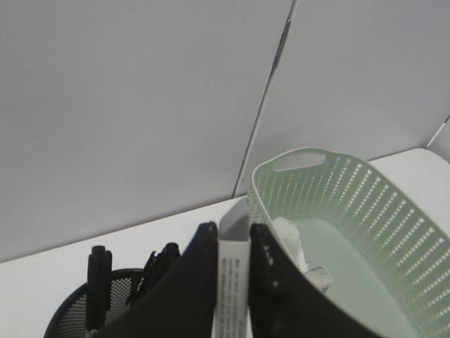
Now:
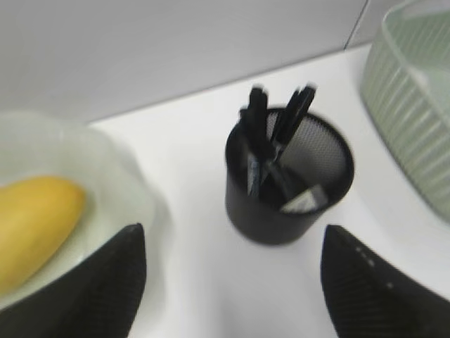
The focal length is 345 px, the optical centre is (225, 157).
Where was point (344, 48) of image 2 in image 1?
[232, 197]
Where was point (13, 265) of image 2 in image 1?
out of view
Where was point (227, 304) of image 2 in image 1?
out of view
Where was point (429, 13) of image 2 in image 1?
[298, 168]
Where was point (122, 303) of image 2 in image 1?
on the gripper
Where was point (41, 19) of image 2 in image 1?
out of view
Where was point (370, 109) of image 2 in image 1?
hidden
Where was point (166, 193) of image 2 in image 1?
out of view
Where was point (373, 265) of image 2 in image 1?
on the gripper
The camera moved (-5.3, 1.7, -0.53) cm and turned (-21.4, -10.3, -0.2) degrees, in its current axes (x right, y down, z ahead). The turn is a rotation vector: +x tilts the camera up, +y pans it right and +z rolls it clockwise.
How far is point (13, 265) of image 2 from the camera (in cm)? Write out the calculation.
Same point in image 1: out of view, so can't triangulate
Depth by eye ≈ 22.8 cm
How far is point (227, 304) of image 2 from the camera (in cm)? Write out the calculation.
Same point in image 1: out of view, so can't triangulate
Depth by eye ≈ 25.9 cm
